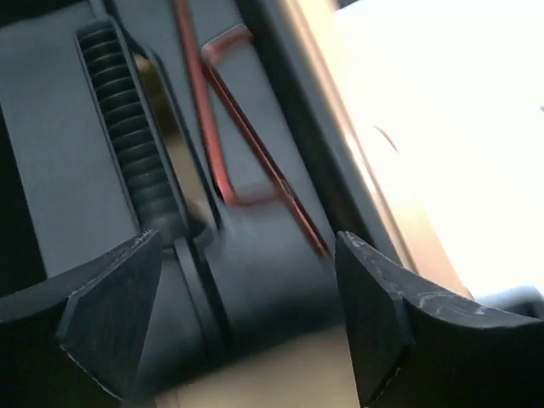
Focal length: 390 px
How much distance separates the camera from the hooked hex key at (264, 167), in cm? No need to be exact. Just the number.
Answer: 25
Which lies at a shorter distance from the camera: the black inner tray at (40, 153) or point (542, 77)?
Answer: black inner tray at (40, 153)
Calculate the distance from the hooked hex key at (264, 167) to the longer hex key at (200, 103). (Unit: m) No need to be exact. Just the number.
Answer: 0.06
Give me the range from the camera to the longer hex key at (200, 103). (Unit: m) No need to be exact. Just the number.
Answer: 0.25
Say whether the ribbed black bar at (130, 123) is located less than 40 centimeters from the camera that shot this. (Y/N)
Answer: Y
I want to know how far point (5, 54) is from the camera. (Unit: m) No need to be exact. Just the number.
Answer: 0.26
